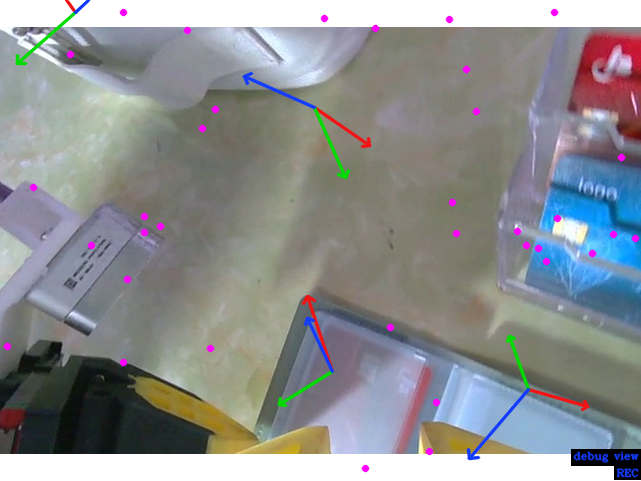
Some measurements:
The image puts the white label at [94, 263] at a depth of 14.8 cm.
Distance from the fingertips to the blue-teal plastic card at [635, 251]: 10.8 cm.
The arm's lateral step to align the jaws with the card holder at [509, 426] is 5.3 cm to the right.
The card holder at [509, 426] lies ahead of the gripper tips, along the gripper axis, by 5.8 cm.
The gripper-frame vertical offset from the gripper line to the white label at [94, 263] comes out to 1.3 cm up.
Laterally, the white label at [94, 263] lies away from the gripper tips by 9.3 cm to the left.
